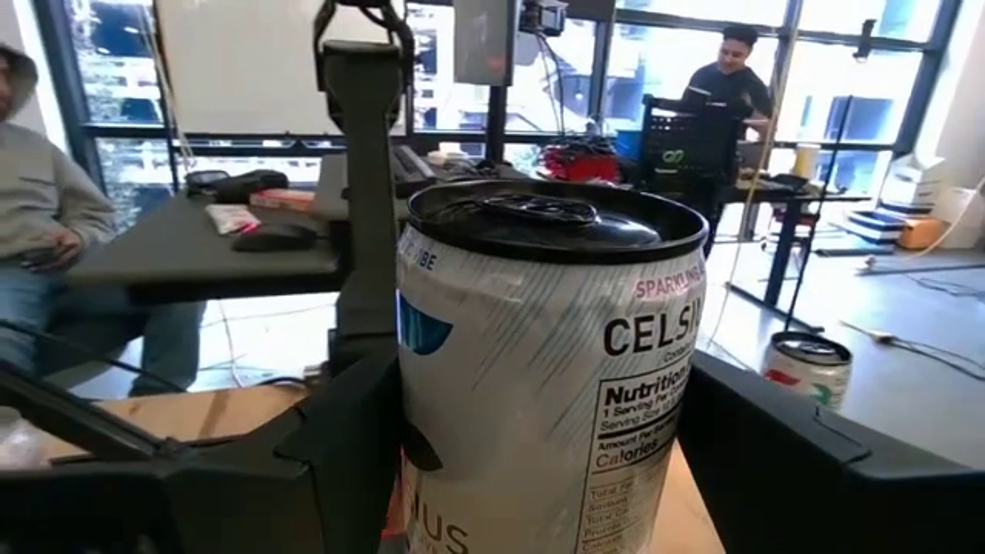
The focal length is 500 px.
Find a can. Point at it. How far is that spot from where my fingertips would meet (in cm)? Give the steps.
Where the fingertips would meet: at (551, 361), depth ≈ 10.9 cm
Can: at (551, 268), depth ≈ 7.2 cm
Forward = object depth − fingertip depth = 7.2 − 10.9 = -3.7 cm
Right of the fingertips ≈ -0.4 cm
Down from the fingertips ≈ -2.0 cm
Distance = √(forward² + right² + down²) = √((-3.7)² + (-0.4)² + (-2.0)²) = 4.2 cm
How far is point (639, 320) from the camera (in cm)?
7.5
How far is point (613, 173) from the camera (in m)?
2.562
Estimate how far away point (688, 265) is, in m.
0.079
